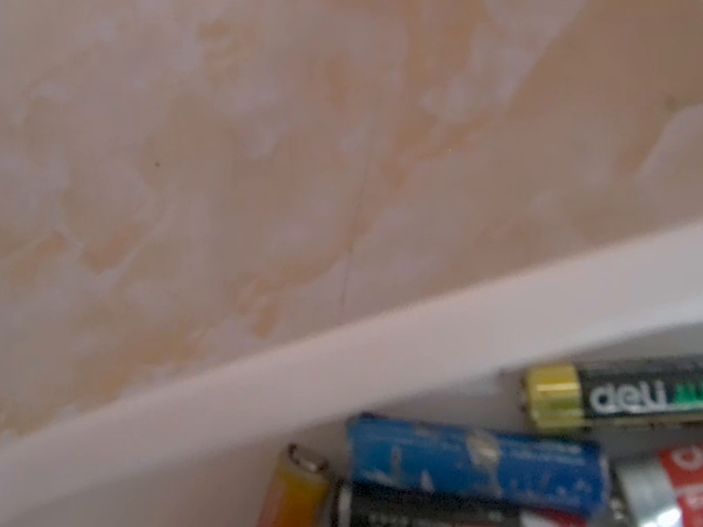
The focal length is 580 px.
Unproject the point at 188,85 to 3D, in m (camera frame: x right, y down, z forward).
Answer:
(-0.033, -0.034, 0.118)

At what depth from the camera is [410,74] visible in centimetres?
11.0

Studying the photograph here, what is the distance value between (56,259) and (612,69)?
0.375 ft

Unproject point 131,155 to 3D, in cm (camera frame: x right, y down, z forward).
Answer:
(-4.5, -2.1, 12.1)

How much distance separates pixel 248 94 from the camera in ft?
0.381

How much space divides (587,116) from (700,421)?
5.1 centimetres

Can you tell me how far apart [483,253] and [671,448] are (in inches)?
1.68

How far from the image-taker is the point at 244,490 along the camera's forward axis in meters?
0.115

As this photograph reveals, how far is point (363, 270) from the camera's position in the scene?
0.111 meters

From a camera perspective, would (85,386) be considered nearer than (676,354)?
No

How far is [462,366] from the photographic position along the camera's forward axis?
0.352ft

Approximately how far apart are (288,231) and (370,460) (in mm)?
43

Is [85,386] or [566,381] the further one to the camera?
[85,386]

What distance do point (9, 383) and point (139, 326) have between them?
0.033 metres

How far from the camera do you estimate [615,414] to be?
0.095 metres

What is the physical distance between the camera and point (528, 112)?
106 mm

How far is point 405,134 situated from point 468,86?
0.014m

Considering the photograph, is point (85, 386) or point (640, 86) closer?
point (640, 86)

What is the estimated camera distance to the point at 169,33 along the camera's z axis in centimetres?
11.9

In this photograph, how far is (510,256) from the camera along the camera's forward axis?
106 mm

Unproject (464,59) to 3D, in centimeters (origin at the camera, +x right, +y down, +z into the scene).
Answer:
(2.1, -3.5, 10.8)
